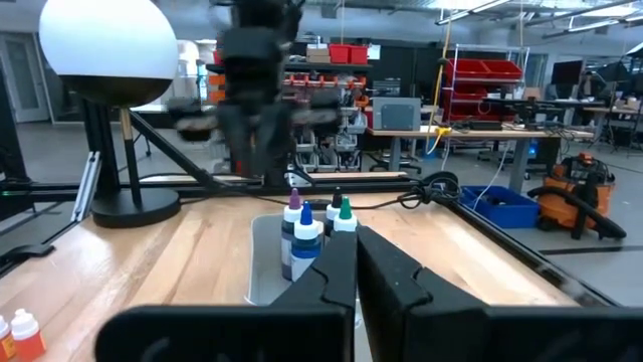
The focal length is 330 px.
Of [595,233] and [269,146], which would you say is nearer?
[269,146]

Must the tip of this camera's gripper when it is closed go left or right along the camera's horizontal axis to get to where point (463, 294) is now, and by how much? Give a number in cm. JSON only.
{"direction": "right", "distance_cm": 1.7}

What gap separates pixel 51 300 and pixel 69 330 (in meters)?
0.075

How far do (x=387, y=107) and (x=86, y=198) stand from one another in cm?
193.4

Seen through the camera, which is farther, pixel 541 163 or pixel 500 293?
pixel 541 163

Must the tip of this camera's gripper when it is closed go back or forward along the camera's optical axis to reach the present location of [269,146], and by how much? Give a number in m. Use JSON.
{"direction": "forward", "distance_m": 0.211}

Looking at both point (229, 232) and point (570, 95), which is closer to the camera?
point (229, 232)

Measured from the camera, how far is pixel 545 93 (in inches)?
141.66

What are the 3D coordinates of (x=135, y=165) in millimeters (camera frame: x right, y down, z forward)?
(-357, -33, 619)

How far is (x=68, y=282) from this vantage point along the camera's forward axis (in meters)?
0.419

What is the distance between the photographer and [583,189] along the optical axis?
226.3 centimetres

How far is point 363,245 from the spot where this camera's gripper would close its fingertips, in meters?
0.019

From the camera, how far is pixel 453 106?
11.848ft

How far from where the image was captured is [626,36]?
4.515 meters

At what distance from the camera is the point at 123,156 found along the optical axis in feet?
2.204

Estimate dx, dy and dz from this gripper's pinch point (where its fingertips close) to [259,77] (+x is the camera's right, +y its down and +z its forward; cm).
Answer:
(-7.2, -12.2, 21.1)

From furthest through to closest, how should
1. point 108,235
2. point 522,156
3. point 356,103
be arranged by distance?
1. point 522,156
2. point 356,103
3. point 108,235

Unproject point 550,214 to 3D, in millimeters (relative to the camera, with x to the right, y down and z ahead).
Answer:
(1679, 234, 2393)

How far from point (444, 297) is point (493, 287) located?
16.67 inches

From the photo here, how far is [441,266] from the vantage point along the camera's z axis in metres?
0.468

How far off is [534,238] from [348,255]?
105.78 inches

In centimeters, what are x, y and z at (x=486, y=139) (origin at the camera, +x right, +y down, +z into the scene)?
(122.2, -32.6, 242.4)

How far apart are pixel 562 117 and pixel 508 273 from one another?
3.523 metres

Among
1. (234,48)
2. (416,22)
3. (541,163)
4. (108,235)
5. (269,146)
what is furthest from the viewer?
(416,22)

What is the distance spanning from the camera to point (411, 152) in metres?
3.633

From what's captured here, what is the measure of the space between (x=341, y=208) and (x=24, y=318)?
1.056 feet

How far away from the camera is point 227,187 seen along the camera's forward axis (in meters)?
0.732
